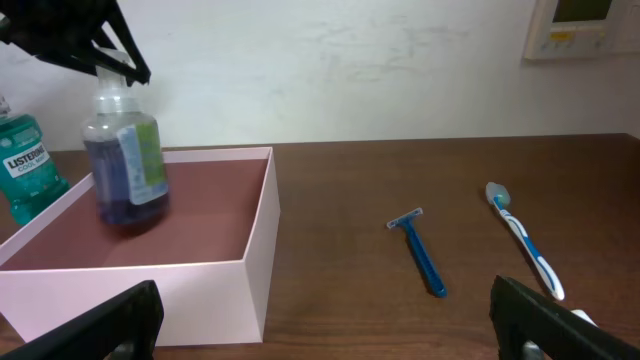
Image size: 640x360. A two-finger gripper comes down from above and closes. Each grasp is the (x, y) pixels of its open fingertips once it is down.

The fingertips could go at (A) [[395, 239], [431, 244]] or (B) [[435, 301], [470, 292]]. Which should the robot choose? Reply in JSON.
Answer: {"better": "A", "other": "off_balance"}

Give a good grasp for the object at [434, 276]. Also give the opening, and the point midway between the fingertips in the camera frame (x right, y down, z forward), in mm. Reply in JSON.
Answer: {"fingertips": [[401, 250], [433, 250]], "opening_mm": 33, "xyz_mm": [108, 77, 350]}

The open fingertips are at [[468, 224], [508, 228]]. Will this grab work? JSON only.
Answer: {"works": false, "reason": "finger_hits_object"}

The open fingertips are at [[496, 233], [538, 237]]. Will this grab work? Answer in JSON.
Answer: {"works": true}

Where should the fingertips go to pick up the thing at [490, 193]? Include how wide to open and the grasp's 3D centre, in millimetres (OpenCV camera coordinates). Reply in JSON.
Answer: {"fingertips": [[503, 234], [530, 235]], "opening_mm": 30, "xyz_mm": [226, 63, 364]}

